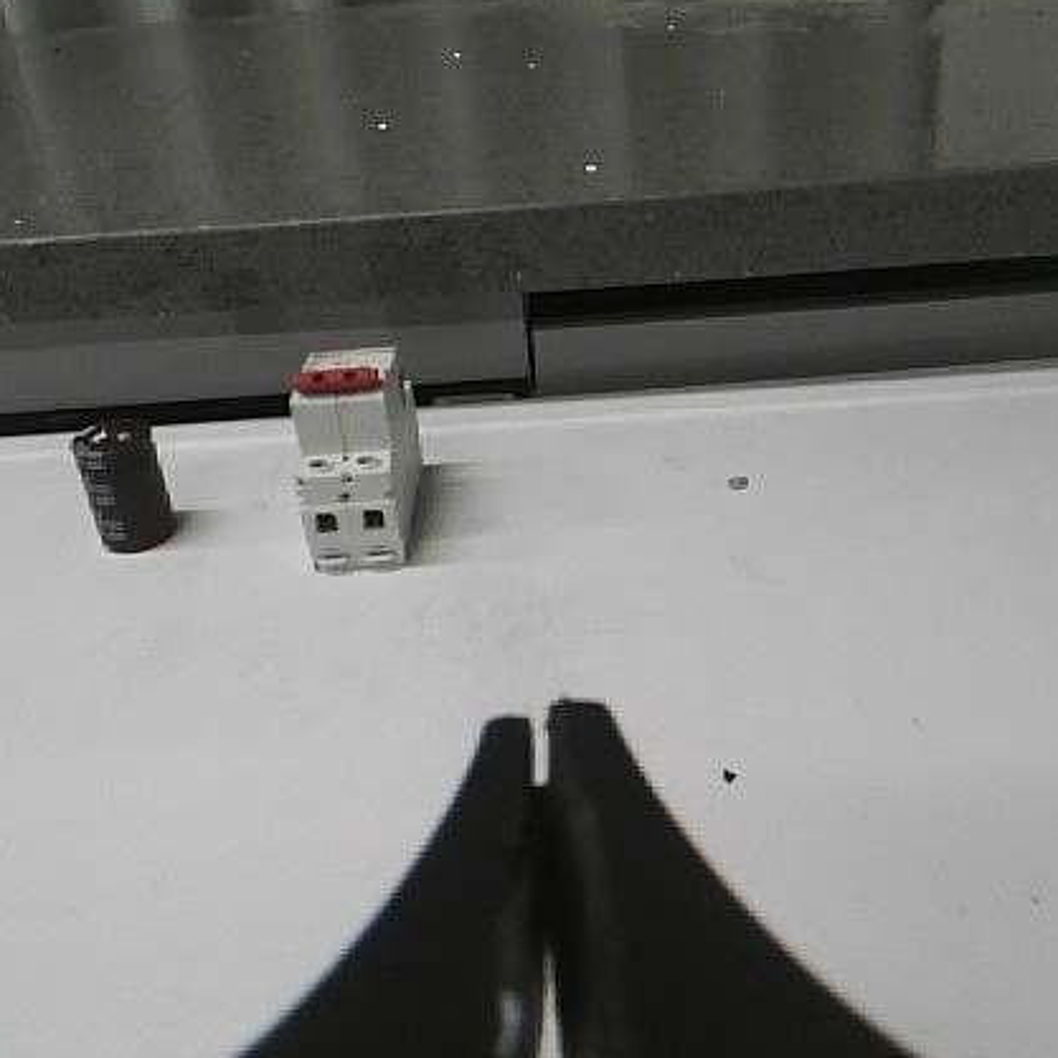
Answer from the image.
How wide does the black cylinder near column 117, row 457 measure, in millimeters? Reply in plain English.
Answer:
To fit around the black cylinder near column 117, row 457, the fingers should spread 27 mm.
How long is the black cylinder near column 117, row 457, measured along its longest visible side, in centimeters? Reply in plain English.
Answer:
Physically, the black cylinder near column 117, row 457 is about 5.1 cm in length.
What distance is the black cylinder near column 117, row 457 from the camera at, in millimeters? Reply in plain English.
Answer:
The estimated depth of the black cylinder near column 117, row 457 from the camera is 478 mm.
